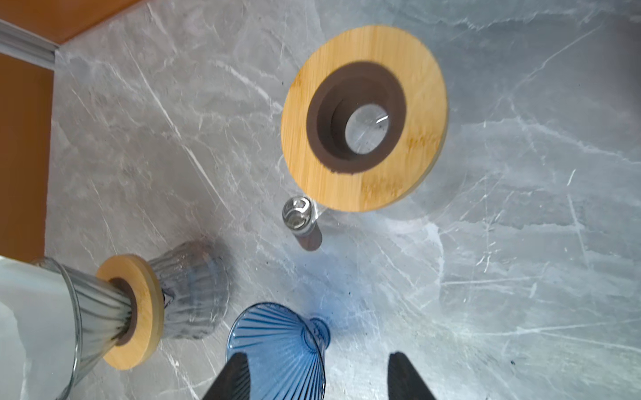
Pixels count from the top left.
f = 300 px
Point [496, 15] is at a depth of 24.6 cm.
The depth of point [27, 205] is 59.5 cm.
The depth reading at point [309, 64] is 18.5 cm.
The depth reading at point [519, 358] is 22.7 cm.
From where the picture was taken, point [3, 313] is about 19.8 cm away.
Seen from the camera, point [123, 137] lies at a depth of 48.7 cm.
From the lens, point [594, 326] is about 20.8 cm away.
